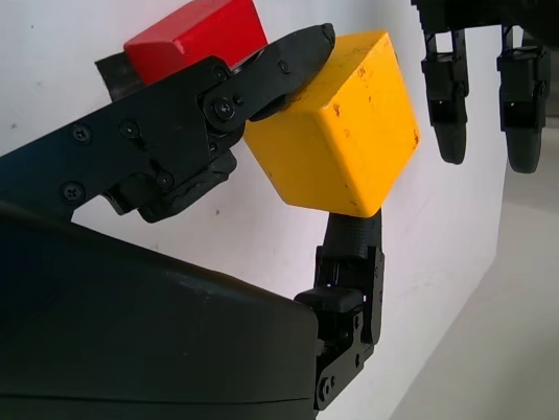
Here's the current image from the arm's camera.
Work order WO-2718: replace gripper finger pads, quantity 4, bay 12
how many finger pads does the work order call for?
4 finger pads
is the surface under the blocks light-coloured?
Yes, it's a pale, whitish surface.
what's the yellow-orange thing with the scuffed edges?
It's a cube-shaped block.
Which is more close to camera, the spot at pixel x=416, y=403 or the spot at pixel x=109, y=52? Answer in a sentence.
I'd say the spot at pixel x=109, y=52.
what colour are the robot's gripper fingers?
Black
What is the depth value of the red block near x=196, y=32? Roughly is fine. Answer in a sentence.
The depth is 172 mm.
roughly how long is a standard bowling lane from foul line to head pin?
It's about 18.3 metres, or 60 feet.
